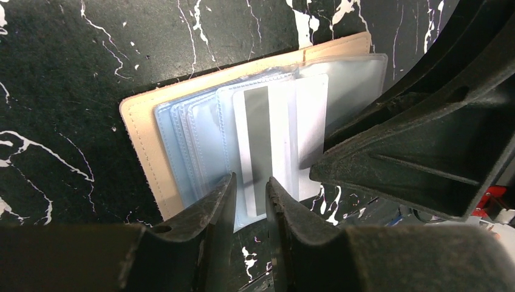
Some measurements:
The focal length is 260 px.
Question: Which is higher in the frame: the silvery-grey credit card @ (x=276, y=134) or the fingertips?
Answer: the silvery-grey credit card @ (x=276, y=134)

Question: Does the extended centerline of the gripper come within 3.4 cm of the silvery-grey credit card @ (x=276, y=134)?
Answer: yes

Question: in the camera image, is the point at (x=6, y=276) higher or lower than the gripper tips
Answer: lower

